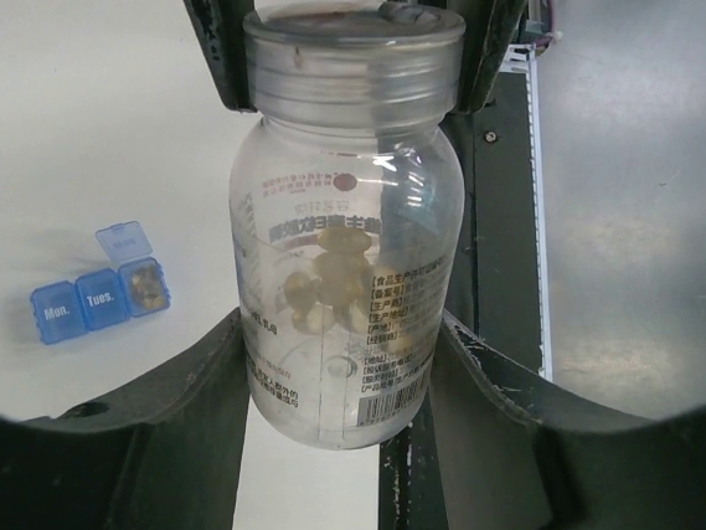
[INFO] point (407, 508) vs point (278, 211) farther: Point (407, 508)
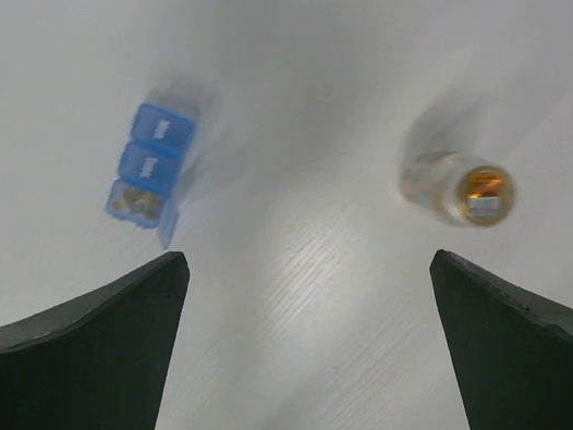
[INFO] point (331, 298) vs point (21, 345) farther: Point (331, 298)
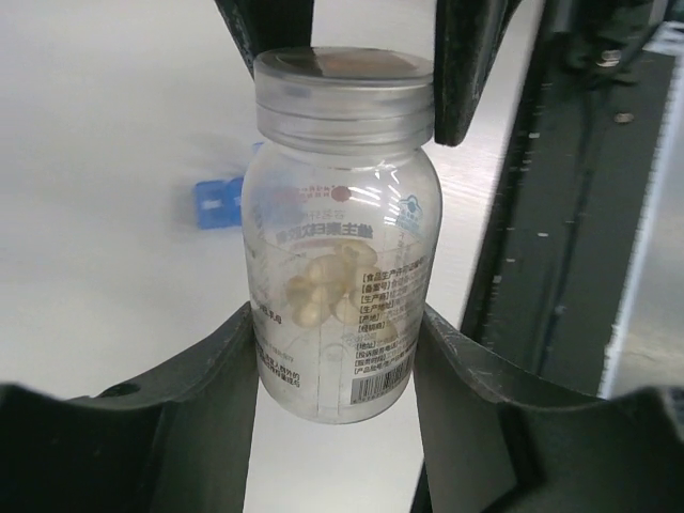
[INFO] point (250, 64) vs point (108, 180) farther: Point (108, 180)
